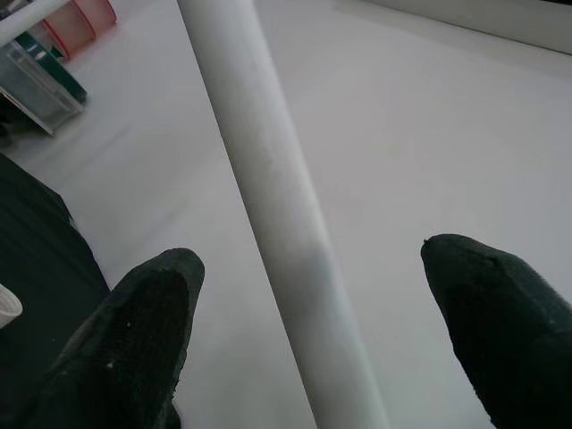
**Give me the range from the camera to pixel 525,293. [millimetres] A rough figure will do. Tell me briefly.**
Close to 65 millimeters.

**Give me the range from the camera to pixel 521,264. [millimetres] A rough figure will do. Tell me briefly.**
Close to 72 millimeters.

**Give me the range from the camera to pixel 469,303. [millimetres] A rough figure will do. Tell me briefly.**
Close to 75 millimeters.

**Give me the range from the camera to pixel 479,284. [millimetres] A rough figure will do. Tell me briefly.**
Close to 73 millimeters.

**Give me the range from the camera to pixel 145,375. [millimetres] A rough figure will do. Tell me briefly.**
Close to 66 millimeters.

